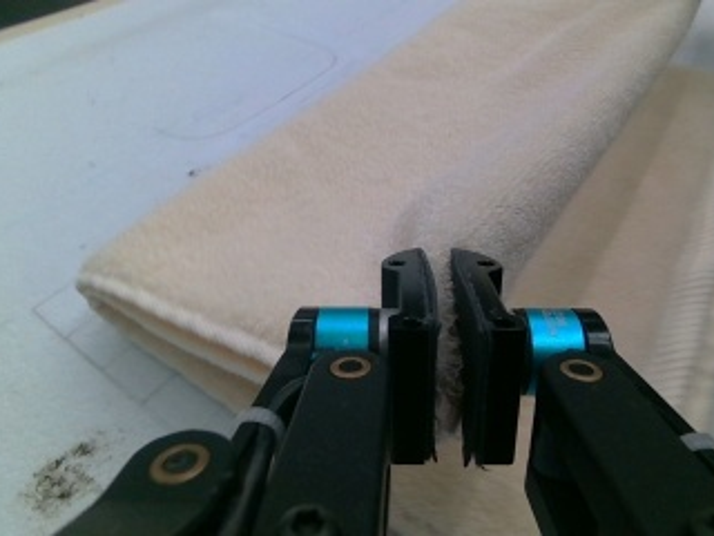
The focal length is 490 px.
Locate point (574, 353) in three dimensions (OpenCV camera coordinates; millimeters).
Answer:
(34, 14, 74)

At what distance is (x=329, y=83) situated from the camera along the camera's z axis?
1.072 feet

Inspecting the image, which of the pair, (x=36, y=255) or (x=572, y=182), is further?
(x=36, y=255)

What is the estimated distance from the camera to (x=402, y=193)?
21.4 cm

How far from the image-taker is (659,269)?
0.207 meters

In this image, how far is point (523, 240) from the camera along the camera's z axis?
6.73 inches

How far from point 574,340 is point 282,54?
0.340 metres

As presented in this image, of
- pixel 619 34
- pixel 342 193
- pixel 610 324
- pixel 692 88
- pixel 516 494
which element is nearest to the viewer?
pixel 516 494

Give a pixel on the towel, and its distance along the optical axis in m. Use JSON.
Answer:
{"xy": [454, 144], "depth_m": 0.236}

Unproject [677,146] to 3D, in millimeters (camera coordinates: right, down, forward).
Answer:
(189, -72, 271)

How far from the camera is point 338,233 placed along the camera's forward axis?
0.653ft

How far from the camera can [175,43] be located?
0.376 metres

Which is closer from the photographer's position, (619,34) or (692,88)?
(619,34)

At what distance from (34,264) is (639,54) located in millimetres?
323

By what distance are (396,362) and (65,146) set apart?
27.7 cm

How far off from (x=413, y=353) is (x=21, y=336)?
7.04 inches

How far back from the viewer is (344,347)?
0.278 ft

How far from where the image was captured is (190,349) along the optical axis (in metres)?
0.165
